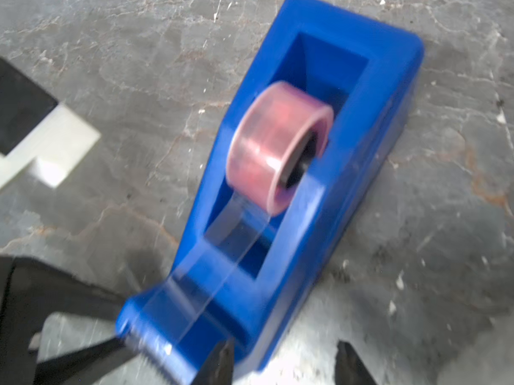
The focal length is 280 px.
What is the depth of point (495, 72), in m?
0.150
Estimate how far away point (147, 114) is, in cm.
20.8
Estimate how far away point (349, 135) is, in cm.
9.7
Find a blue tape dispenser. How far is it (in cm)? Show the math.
Pixel: (304, 184)
Edge pixels: (174, 383), (368, 18)
Size in the image = √((368 - 174)² + (383 - 18)²) = 413 px
Actual size ≈ 14.1 cm
Distance = focal length · actual size / size in the image = 280 · 14.1 / 413 = 9.6 cm
